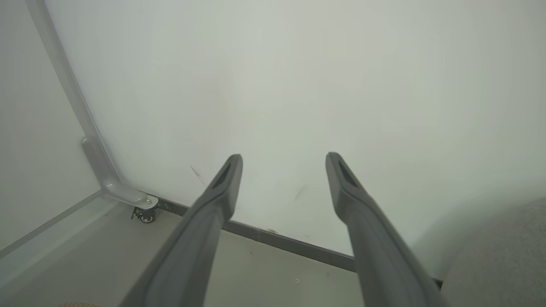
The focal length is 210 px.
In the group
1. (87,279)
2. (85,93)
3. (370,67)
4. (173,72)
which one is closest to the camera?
(370,67)

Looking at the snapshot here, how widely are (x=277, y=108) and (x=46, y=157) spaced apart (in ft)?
1.920

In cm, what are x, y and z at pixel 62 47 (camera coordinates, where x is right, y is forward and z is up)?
(-50.5, 47.7, 24.8)

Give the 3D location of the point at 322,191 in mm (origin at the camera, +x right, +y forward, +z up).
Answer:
(93, 389, -74)

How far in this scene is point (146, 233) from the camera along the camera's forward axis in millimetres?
566

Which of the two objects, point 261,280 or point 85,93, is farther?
point 85,93

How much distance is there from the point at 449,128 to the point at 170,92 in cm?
46.8

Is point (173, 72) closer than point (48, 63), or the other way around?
point (173, 72)

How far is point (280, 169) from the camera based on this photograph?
15.86 inches

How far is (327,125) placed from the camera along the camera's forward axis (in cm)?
32.7

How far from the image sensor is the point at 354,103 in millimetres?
297

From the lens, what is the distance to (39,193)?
1.585 feet

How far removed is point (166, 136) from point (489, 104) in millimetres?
560

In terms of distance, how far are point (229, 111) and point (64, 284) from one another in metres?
0.544

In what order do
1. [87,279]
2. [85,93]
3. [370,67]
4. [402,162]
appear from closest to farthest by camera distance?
[370,67] < [402,162] < [87,279] < [85,93]

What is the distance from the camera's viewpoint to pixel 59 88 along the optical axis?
0.491 meters

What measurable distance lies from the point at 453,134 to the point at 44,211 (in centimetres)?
85.5

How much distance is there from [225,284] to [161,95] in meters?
0.419

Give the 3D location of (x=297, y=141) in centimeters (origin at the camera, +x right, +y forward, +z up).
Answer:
(4.4, 36.1, 1.6)

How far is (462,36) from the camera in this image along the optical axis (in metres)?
0.219

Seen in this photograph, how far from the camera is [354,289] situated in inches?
16.39

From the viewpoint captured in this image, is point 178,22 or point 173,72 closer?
point 178,22

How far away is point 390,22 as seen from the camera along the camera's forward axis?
0.784 feet
